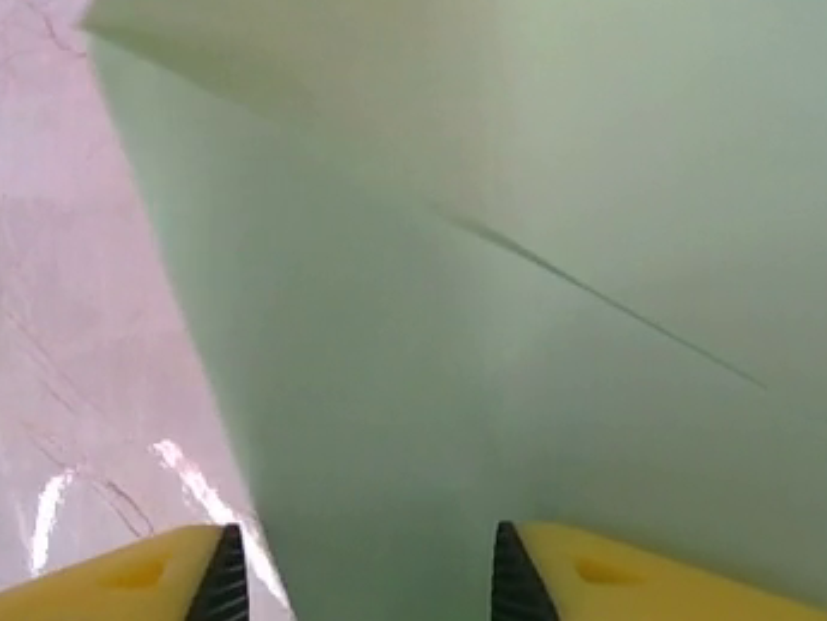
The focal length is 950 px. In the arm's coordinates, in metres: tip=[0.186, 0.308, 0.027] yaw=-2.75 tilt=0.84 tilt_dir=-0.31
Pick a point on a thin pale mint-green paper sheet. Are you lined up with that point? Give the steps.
Thin pale mint-green paper sheet: at (420, 387)
Where the gripper would land, going straight down: (474, 530)
Gap right in the picture ~ -0.007 m
Gap up in the picture ~ 0.016 m
Picture right, in the arm's axes = (cos(yaw), sin(yaw)) = (cos(-2.75), sin(-2.75)) = (-0.924, -0.382)
Picture up, in the arm's axes = (-sin(yaw), cos(yaw)) = (0.382, -0.924)
Move = gap right * picture right + gap up * picture up = -0.007 * (-0.924, -0.382) + 0.016 * (0.382, -0.924) = (0.013, -0.012) m
Target = tip + move = (0.186, 0.308) + (0.013, -0.012) = (0.199, 0.296) m
Length of the move = sqrt(0.013**2 + (-0.012)**2) = 0.018 m
Lined up (within 0.02 m)? 0.018 < 0.02, so yes
